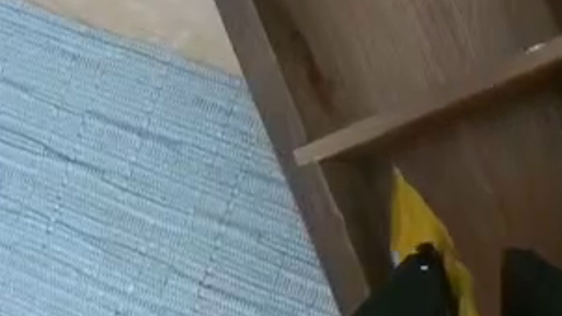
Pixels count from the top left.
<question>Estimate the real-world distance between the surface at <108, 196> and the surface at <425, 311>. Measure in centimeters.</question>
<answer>It comes to 14 cm.</answer>
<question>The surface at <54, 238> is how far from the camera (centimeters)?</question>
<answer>It's roughly 21 cm from the lens.</answer>
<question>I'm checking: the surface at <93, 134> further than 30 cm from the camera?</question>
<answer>No.</answer>
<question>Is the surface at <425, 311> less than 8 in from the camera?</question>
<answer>Yes.</answer>
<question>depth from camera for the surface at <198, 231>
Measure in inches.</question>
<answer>The camera is 8 in from the surface at <198, 231>.</answer>
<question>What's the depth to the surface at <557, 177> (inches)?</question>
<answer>Around 5 in.</answer>
